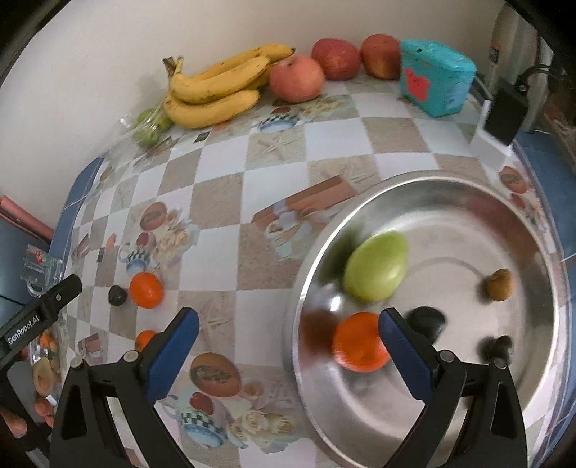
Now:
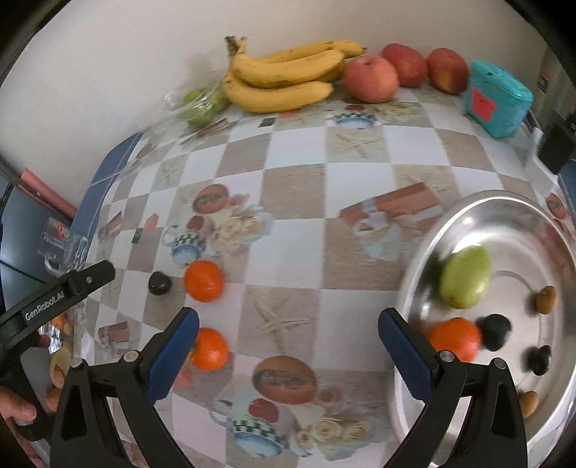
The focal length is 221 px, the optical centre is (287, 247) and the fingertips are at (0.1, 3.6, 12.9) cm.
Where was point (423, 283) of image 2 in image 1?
[325, 278]
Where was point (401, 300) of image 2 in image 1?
[294, 297]
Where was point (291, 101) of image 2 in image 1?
[221, 114]
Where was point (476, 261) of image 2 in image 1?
[378, 250]
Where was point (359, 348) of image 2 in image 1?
[273, 344]
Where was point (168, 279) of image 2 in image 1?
[124, 292]
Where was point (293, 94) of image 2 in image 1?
[222, 107]
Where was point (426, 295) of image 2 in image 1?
[329, 290]
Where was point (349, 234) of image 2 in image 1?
[260, 237]
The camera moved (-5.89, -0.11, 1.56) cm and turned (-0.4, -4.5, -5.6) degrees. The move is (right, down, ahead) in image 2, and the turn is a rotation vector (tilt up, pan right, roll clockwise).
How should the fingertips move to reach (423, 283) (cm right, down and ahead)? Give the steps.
Same point in image 1: (325, 278)
Lens distortion: too large to triangulate
Estimated depth ≈ 13.0 cm
Right of the camera ≈ 9.4 cm
Down from the camera ≈ 2.5 cm
From the fingertips = (right, down, depth) - fingertips = (9.4, 2.5, 13.0) - (0.1, 3.6, 12.9) = (9.3, -1.1, 0.1) cm
Between the fingers? no
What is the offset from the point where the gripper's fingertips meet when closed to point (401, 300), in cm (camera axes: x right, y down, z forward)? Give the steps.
Same point in image 1: (294, 297)
Lens distortion: too large to triangulate
Estimated depth ≈ 12.1 cm
Right of the camera ≈ 7.1 cm
Down from the camera ≈ 3.3 cm
From the fingertips = (right, down, depth) - fingertips = (7.1, 3.3, 12.1) - (0.1, 3.6, 12.9) = (7.0, -0.3, -0.8) cm
Between the fingers? no
